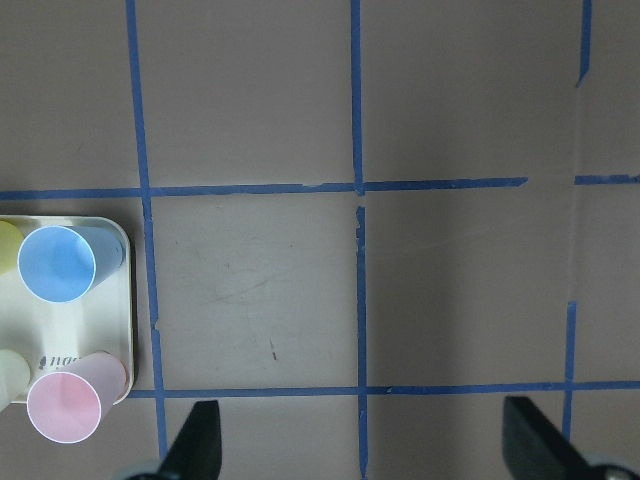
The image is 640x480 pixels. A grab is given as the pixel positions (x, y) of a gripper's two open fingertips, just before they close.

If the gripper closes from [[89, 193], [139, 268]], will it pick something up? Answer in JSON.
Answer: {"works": false, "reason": "slips"}

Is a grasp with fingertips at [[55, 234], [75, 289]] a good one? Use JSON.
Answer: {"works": false, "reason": "too_narrow"}

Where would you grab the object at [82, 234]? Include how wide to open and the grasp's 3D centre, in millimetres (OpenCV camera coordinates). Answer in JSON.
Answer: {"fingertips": [[64, 216], [76, 302]], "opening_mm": 90, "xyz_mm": [-259, 19, 476]}

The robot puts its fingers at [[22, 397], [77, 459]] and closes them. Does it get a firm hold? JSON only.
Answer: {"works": false, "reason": "slips"}

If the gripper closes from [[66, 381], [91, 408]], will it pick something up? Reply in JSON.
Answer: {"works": false, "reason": "misses"}

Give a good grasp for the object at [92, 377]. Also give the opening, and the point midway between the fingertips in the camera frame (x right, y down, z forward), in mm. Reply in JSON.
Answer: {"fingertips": [[49, 364], [107, 425]], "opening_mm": 90, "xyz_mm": [-261, 164, 495]}

